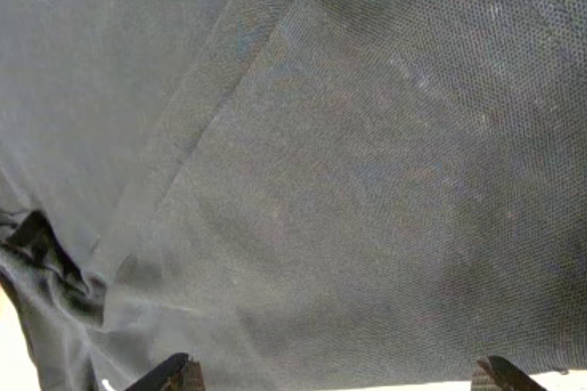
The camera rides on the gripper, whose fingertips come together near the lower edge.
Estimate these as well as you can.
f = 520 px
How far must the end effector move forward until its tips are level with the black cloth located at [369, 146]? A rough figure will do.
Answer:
Approximately 8 centimetres.
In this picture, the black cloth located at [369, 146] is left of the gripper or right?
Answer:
It's right for the black cloth located at [369, 146].
